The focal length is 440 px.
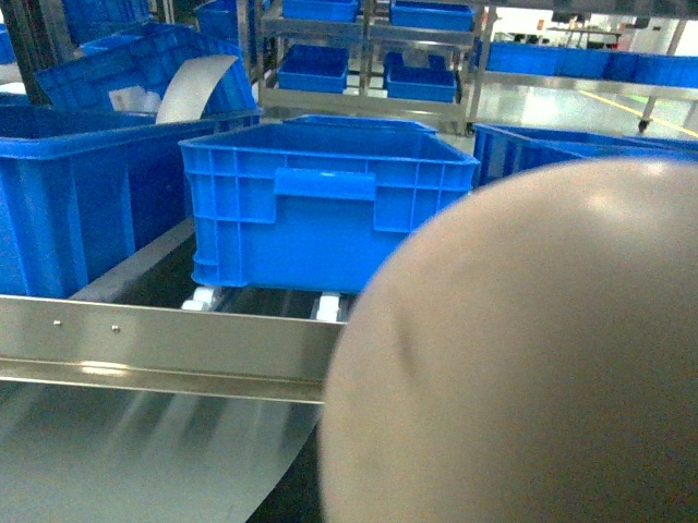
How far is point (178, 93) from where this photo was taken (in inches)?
32.62

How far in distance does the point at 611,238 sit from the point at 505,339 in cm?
2.4

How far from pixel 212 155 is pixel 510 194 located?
0.43 m

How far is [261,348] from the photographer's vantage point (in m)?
0.45

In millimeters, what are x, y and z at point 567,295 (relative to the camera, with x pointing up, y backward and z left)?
(-3, -63, -30)

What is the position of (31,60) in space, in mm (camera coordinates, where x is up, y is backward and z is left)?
(473, -973, 728)

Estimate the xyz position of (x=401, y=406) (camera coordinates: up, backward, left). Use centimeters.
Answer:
(-2.2, -7.1, -0.7)

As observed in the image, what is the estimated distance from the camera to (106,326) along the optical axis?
0.43 metres

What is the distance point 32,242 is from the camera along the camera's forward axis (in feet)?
1.41

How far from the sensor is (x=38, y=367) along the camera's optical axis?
1.455 ft

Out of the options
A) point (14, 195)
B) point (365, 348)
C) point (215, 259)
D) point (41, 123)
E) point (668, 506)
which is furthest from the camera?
point (41, 123)

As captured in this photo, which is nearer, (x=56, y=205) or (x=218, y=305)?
(x=56, y=205)

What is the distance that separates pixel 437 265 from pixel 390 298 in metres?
0.01

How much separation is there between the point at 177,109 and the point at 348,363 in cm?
85.7

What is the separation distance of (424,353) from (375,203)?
1.394ft

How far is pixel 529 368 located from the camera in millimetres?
61

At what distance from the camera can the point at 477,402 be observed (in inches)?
2.46

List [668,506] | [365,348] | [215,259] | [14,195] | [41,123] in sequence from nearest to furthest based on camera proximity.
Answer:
[668,506]
[365,348]
[14,195]
[215,259]
[41,123]

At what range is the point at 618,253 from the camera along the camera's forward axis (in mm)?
66

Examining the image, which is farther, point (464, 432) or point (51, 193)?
point (51, 193)

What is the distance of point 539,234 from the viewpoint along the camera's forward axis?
7.2 cm

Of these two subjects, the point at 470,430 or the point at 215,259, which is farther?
the point at 215,259

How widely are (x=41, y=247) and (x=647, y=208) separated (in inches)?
19.96
